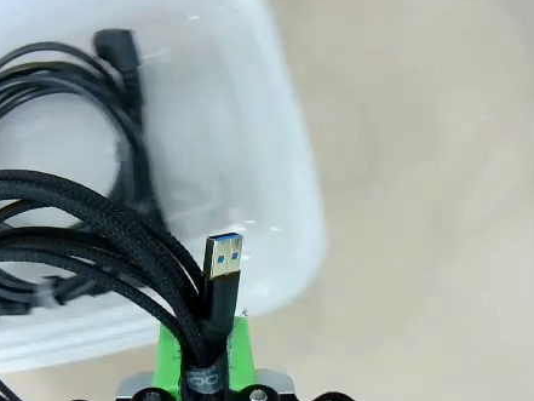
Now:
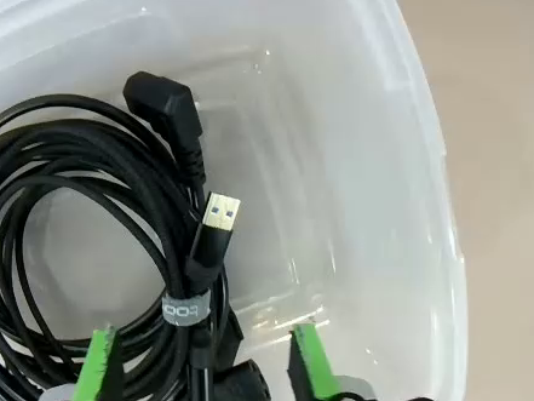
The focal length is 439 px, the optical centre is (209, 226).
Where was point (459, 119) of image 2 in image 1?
[360, 77]
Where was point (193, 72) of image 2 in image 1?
[146, 33]
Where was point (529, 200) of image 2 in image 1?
[433, 149]
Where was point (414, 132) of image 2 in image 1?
[263, 31]
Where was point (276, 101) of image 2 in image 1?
[205, 55]
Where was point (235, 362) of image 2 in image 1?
hidden
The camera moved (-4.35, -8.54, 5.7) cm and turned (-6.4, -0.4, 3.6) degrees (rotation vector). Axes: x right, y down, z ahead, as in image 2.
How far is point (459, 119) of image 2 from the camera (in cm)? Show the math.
In image 1: (360, 77)
Lens distortion: too large to triangulate
Depth by eye ≈ 22.7 cm
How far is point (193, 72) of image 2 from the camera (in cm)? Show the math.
In image 1: (146, 33)
Lens distortion: too large to triangulate
Depth by eye ≈ 21.4 cm
